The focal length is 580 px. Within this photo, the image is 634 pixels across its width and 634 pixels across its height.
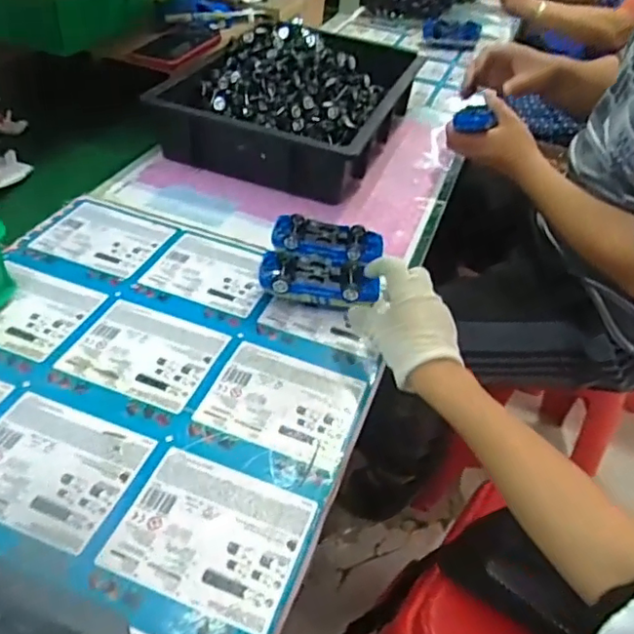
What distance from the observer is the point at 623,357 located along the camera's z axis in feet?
2.840

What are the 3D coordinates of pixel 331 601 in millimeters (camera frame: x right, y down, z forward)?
(28, 556, 1136)

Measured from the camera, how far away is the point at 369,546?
119.3 cm

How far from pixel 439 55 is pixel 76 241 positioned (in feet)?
3.434

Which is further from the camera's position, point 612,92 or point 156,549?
point 612,92

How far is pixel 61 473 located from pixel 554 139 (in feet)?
5.511

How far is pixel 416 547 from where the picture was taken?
1215 mm

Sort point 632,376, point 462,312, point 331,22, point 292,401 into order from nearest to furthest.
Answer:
point 292,401 → point 632,376 → point 462,312 → point 331,22

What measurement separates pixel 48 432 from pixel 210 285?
0.237 meters

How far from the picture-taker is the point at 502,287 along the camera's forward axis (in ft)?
3.165

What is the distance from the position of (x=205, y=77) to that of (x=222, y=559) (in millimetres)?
726

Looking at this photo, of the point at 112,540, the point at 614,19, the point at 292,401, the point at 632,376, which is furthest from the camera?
the point at 614,19

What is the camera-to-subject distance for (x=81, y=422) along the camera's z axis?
1.654 ft

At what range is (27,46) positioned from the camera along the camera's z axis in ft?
2.818

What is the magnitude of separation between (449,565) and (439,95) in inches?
35.81

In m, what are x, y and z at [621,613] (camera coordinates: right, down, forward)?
(0.186, 0.180, 0.353)

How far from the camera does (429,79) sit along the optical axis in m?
1.234

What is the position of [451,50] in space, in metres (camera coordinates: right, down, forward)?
(0.317, -0.631, 1.373)

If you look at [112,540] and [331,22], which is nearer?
[112,540]

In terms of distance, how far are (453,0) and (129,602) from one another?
1.817 meters

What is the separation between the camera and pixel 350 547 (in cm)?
119.1

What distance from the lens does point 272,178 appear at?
804 millimetres

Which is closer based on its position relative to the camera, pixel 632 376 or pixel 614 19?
pixel 632 376
